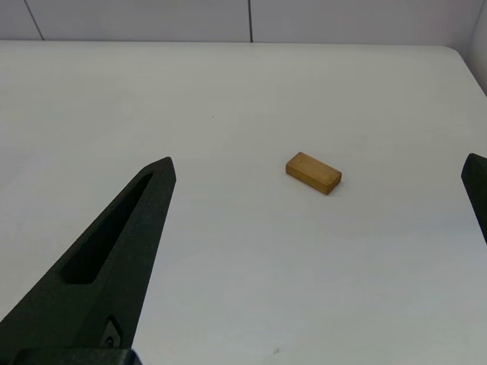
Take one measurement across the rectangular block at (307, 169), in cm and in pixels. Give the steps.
Actual span ≈ 6.3 cm
Opposite edges: (290, 160), (337, 185)
Span in pixels = √((337 - 290)² + (185 - 160)²) = 53 px
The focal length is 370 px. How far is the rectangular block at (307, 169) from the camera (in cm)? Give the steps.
Depth = focal length × actual span / span in pixels = 370 × 6.3 / 53 = 44.0 cm
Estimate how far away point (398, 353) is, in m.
0.296
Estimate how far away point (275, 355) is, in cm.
29.5
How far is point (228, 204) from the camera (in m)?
0.414
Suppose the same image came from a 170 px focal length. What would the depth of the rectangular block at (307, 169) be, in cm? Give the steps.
Depth = focal length × actual span / span in pixels = 170 × 6.3 / 53 = 20.2 cm
